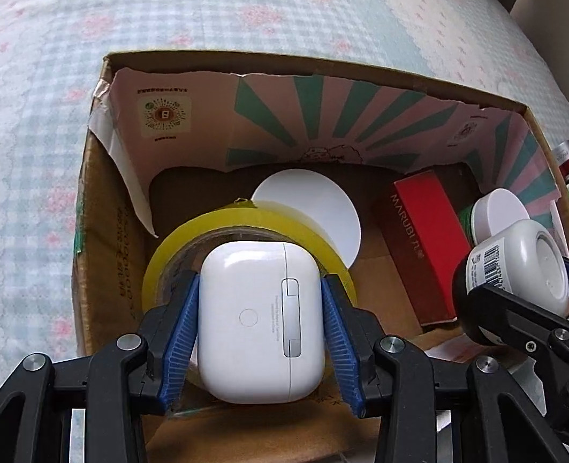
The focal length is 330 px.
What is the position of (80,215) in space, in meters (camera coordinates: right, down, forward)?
(-0.067, -0.004, 0.094)

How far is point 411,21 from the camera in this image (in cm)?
36.6

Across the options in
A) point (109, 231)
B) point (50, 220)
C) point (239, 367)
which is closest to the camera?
point (239, 367)

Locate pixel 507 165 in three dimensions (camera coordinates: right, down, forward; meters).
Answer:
(0.202, -0.053, 0.243)

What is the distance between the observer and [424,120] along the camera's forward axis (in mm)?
202

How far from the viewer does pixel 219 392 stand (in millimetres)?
97

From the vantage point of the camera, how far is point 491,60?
39.7cm

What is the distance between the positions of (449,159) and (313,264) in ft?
0.730

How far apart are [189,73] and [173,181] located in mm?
81

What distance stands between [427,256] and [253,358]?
149 mm

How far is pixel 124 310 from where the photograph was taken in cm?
12.2

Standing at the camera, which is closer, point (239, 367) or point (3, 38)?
point (239, 367)

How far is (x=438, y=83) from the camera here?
17.7cm

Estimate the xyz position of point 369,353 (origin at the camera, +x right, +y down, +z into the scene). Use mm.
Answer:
(22, 31, 79)

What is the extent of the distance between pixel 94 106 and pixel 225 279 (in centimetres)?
8.5

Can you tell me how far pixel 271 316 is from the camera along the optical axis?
103 mm

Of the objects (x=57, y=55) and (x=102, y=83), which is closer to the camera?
(x=102, y=83)

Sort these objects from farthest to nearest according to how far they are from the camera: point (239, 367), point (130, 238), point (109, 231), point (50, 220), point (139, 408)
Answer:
point (50, 220)
point (130, 238)
point (109, 231)
point (239, 367)
point (139, 408)

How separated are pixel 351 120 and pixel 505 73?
0.417 meters

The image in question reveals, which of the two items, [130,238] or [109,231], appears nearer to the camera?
[109,231]

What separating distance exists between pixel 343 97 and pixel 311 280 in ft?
0.380

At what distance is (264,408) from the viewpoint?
14.6 centimetres

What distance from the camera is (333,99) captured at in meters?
0.177
